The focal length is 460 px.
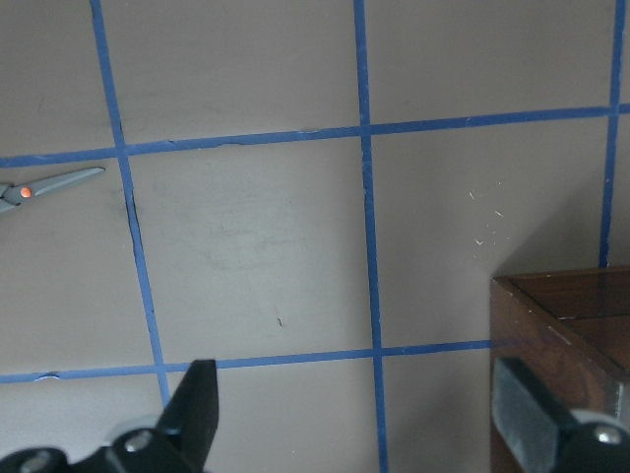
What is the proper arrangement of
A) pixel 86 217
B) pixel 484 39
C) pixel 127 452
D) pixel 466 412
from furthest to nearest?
pixel 466 412
pixel 86 217
pixel 484 39
pixel 127 452

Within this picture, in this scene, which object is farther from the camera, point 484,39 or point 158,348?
point 158,348

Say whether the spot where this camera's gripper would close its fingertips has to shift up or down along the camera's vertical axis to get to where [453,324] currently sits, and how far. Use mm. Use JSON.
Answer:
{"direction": "down", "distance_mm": 37}

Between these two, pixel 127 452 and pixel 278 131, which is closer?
pixel 127 452

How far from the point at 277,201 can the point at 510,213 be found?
0.776 ft

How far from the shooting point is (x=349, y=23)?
42.8cm

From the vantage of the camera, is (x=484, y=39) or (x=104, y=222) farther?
(x=104, y=222)

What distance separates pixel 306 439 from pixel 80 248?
0.321m

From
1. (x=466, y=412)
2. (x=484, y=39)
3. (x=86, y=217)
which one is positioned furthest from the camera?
(x=466, y=412)

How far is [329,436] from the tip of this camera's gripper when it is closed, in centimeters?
39.0

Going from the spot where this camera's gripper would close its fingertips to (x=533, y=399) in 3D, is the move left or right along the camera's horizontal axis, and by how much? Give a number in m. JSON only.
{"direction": "right", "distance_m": 0.044}

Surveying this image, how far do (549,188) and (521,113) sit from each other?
80 mm

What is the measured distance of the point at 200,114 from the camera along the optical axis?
0.446m

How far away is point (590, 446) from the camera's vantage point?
97 mm

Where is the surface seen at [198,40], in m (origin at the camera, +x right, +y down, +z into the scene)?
(-0.115, -0.185, 0.433)

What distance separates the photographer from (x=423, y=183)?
0.457m

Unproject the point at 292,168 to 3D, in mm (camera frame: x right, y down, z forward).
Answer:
(-26, -67, 455)

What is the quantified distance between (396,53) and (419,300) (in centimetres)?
24.8

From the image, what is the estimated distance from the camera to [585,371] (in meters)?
0.312

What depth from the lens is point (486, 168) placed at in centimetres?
45.3

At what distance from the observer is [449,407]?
0.504 metres

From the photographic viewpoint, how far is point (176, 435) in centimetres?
11.1

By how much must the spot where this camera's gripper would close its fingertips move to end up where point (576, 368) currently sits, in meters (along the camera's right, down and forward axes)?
(0.171, 0.036, 0.163)

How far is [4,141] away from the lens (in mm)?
454

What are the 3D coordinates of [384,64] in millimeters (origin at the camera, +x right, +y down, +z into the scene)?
(62, -163, 435)

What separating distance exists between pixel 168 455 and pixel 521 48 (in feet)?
1.505

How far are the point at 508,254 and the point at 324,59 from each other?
0.884 feet
